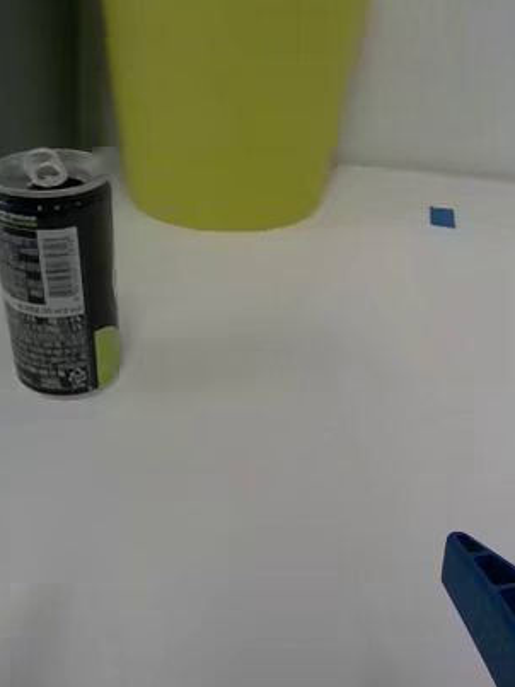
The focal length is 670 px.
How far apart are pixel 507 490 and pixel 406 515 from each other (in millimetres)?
48

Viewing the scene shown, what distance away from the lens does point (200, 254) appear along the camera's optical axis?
1.481ft

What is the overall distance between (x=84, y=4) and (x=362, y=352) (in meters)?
0.398

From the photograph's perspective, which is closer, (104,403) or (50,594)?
(50,594)

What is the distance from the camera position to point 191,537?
0.248 metres

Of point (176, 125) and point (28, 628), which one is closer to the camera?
point (28, 628)

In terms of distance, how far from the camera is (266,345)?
36.4 cm

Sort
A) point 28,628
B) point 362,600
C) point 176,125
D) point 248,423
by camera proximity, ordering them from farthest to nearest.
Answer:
1. point 176,125
2. point 248,423
3. point 362,600
4. point 28,628

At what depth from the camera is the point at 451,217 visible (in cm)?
53.5

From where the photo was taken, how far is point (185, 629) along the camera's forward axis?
0.215 metres

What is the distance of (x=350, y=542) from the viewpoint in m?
0.253

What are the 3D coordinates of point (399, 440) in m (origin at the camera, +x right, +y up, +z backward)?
(0.063, -0.044, -0.306)

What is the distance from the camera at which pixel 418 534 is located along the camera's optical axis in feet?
0.853

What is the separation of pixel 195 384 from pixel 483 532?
0.144 meters

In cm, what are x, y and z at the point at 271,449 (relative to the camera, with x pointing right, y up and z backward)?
(0.6, -4.6, -29.4)

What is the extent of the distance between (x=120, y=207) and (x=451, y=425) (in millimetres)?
309

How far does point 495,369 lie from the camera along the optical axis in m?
0.361

